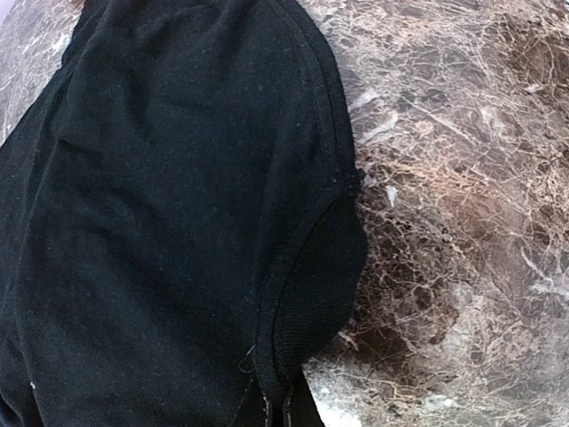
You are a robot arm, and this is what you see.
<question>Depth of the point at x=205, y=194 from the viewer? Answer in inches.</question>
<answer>6.0 inches</answer>
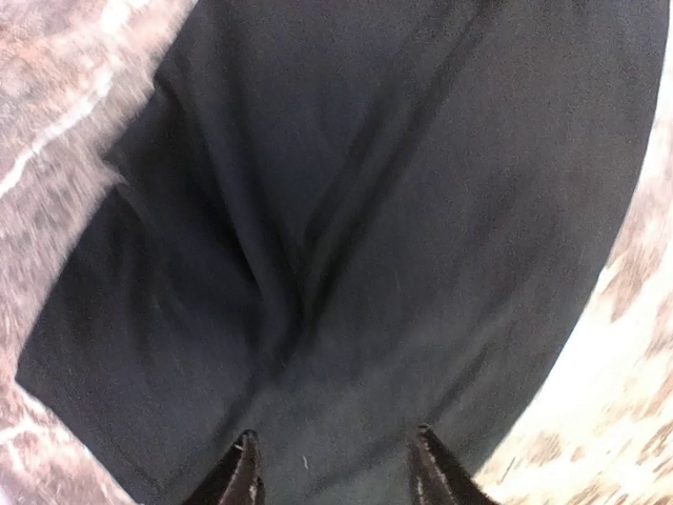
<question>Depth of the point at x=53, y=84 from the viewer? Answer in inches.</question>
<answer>6.8 inches</answer>
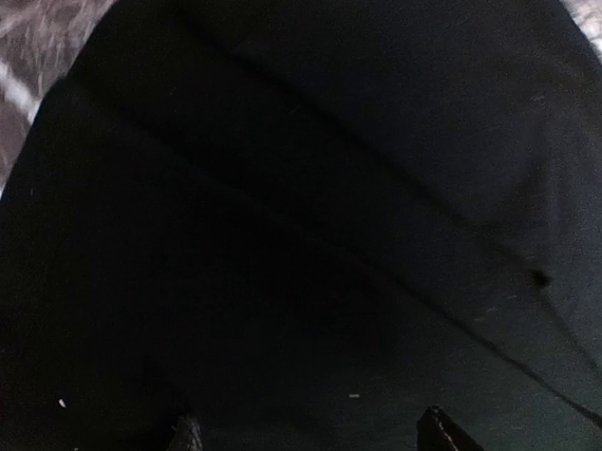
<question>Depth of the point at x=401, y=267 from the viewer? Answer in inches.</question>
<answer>4.4 inches</answer>
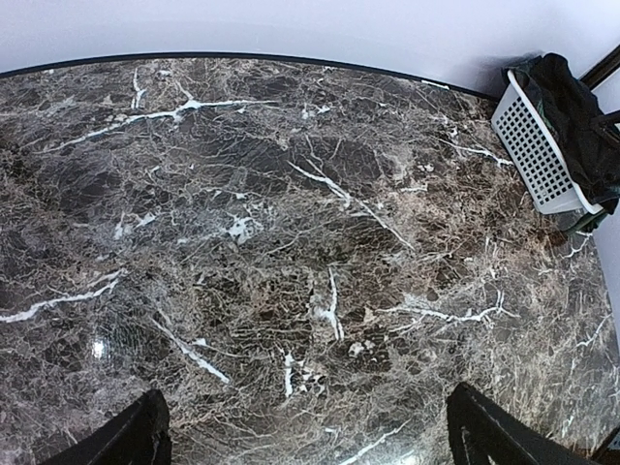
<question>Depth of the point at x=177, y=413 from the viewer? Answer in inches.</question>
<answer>9.4 inches</answer>
